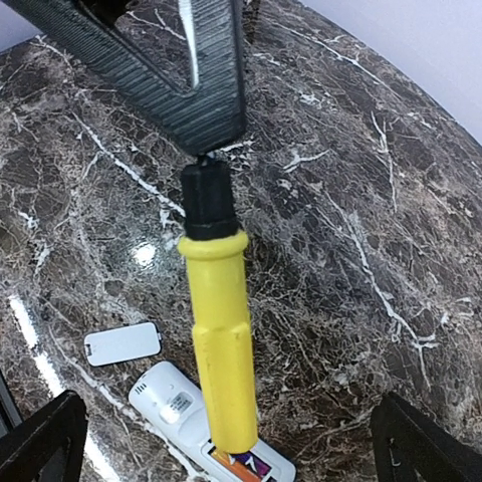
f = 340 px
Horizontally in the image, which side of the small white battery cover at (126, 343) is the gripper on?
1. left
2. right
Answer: 2
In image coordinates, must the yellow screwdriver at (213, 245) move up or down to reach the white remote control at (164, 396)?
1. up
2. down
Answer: 2
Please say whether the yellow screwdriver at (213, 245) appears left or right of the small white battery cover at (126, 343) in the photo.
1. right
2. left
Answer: 1
